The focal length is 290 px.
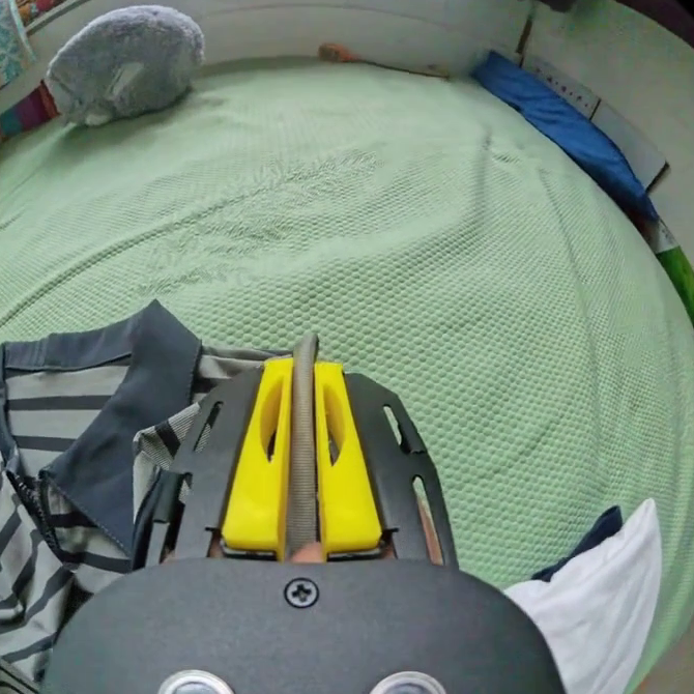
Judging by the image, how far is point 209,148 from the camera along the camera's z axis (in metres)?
0.340

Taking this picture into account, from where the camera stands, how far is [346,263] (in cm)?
23.9

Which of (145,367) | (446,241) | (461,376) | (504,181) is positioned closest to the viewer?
(145,367)

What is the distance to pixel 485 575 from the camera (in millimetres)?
142

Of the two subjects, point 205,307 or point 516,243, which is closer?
point 205,307

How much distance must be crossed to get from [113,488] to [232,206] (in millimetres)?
287

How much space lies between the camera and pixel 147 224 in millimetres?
259

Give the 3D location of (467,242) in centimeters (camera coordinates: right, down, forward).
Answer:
(12.5, -10.7, 27.7)

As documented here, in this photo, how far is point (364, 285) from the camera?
0.761 feet

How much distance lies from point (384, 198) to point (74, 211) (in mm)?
420

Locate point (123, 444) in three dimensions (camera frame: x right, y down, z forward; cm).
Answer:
(-14.7, 6.3, 14.7)

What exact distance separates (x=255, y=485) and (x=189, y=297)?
199 mm

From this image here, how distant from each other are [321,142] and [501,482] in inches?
17.41

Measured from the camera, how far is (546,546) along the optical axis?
0.151m

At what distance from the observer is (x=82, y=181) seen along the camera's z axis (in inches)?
11.75

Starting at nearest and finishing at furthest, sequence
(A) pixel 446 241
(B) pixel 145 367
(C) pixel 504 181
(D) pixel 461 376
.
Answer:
1. (B) pixel 145 367
2. (D) pixel 461 376
3. (A) pixel 446 241
4. (C) pixel 504 181

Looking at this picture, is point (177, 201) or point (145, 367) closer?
point (145, 367)

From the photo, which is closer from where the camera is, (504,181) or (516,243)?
(516,243)

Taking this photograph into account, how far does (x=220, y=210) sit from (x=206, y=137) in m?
0.221

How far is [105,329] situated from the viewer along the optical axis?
0.184 metres

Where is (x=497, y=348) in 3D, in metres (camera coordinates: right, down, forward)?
(0.125, -0.001, 0.224)

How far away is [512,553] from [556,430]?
103mm

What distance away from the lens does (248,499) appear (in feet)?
0.201
